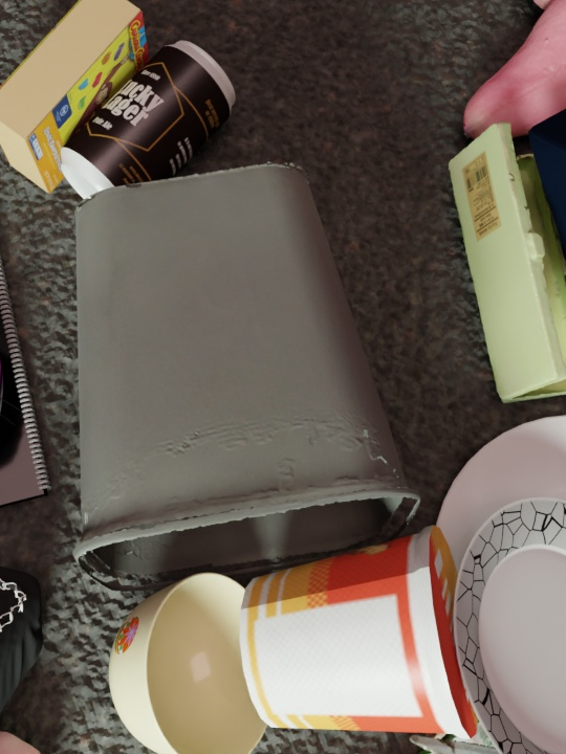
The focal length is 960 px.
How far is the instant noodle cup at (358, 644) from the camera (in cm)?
59.9
